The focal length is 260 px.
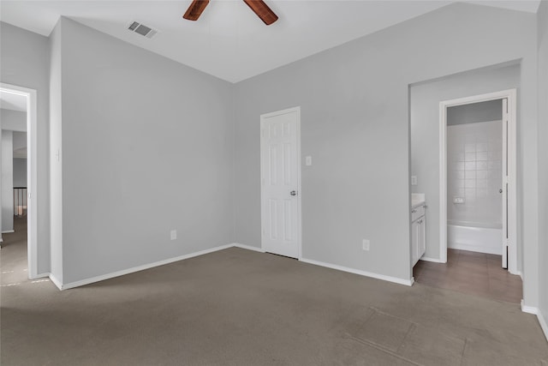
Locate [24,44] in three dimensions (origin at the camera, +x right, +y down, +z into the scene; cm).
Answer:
(-282, -157, 298)

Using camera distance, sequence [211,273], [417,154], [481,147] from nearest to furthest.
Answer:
[211,273] < [417,154] < [481,147]

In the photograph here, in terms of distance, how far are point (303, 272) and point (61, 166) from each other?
9.76 feet

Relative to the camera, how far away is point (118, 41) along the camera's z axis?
323 cm

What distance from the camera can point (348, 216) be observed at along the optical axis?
3311 mm

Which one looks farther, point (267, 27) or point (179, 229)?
point (179, 229)

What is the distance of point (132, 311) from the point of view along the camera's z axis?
2.32 m

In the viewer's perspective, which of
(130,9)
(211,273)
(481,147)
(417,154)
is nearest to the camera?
(130,9)

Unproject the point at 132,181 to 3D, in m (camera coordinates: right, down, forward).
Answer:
(-1.80, -0.02, 3.36)

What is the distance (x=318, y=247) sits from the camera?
11.8 ft

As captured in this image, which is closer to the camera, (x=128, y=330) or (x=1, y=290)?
(x=128, y=330)

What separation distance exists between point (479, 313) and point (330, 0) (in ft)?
10.2

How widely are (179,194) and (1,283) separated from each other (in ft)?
6.88

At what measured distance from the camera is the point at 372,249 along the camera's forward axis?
312 centimetres

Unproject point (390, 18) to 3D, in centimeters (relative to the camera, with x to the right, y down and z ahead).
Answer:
(124, -176, 282)

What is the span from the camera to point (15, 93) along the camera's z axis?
118 inches

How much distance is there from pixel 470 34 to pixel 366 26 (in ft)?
3.29

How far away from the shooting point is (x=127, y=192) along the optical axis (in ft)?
10.9

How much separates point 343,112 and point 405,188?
1186 mm

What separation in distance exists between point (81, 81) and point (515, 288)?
5152mm

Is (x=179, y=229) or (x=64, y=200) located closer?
(x=64, y=200)

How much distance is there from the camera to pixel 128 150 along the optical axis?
332 cm

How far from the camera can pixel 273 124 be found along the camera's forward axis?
414 centimetres
